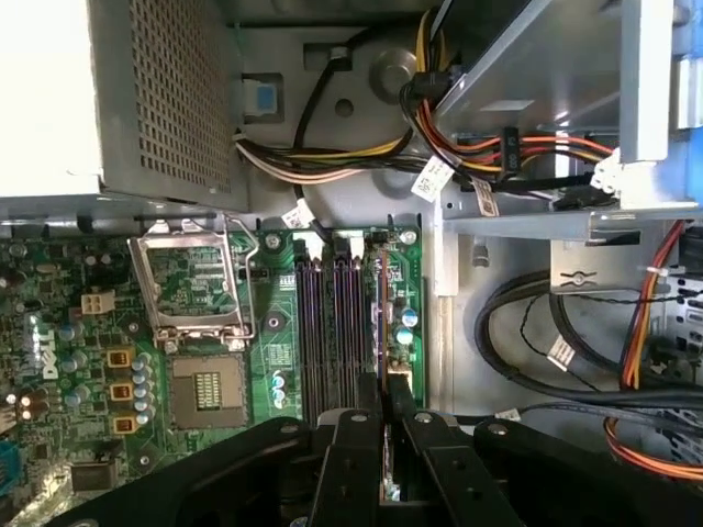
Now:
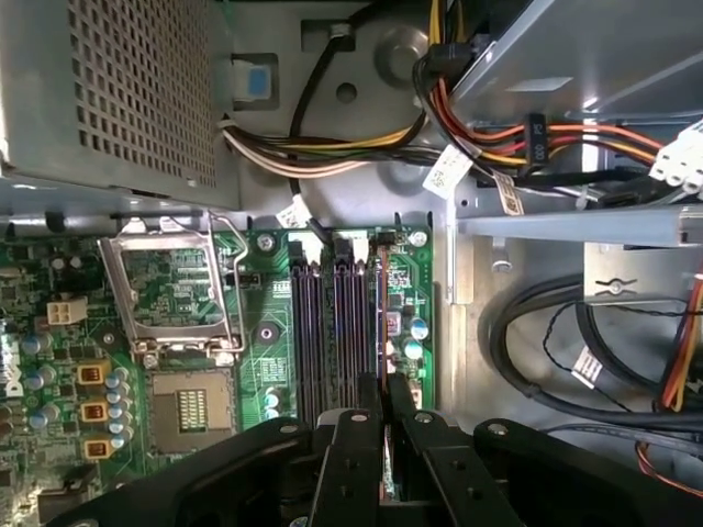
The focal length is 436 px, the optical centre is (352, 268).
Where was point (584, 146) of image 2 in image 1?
[556, 155]
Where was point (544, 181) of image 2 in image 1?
[518, 186]
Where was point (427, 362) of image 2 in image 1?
[417, 348]
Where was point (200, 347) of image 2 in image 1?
[215, 334]
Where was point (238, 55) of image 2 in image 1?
[248, 75]
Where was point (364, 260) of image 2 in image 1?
[360, 257]
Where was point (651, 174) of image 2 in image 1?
[592, 183]
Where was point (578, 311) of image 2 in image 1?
[551, 301]
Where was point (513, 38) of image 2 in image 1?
[480, 72]
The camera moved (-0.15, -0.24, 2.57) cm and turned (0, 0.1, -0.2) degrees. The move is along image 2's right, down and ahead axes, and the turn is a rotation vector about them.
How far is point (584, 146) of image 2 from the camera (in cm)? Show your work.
In image 1: (556, 155)
Lens distortion: small
Corrected for the turn = (556, 155) rotated by (0, -0.1, 0.2) degrees = (555, 156)
Disparity in x = 555 - 584 = -29 px
Pixels from centre = 555 - 352 = 203 px
Depth = (focal length · move right - pixels from centre · move ahead) / disparity = (436 · (-0.15) - 203 · 2.57) / (-29) = (-65.4 - 521.71) / (-29) = -587.11 / (-29) = 20.2 cm
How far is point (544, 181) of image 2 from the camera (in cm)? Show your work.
In image 1: (518, 186)
Lens distortion: small
Corrected for the turn = (518, 186) rotated by (0, -0.1, 0.2) degrees = (517, 187)
Disparity in x = 517 - 544 = -27 px
Pixels from centre = 517 - 352 = 165 px
Depth = (focal length · move right - pixels from centre · move ahead) / disparity = (436 · (-0.15) - 165 · 2.57) / (-27) = (-65.4 - 424.05) / (-27) = -489.45 / (-27) = 18.1 cm
